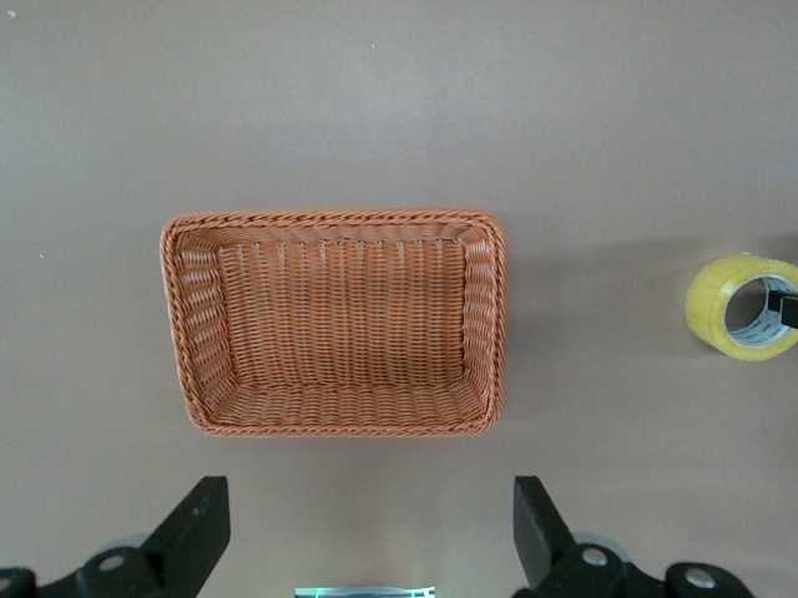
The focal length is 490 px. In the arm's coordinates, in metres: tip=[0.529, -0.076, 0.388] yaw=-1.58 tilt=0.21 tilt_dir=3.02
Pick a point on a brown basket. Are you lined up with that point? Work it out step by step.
Brown basket: at (322, 323)
Where the gripper would land: (401, 259)
Offset right in the image ≈ -0.091 m
Offset up in the image ≈ -0.072 m
Image right, in the arm's axes = (cos(yaw), sin(yaw)) = (cos(-1.58), sin(-1.58)) = (-0.009, -1.000)
Image up, in the arm's axes = (-sin(yaw), cos(yaw)) = (1.000, -0.009)
Move = offset right · image right + offset up · image up = -0.091 · (-0.009, -1.000) + (-0.072) · (1.000, -0.009) = (-0.071, 0.092) m
Target = tip + move = (0.529, -0.076) + (-0.071, 0.092) = (0.458, 0.016) m
Distance to move = √((-0.071)² + 0.092²) = 0.116 m
Lined up (within 0.02 m)? 0.116 ≥ 0.02, so no
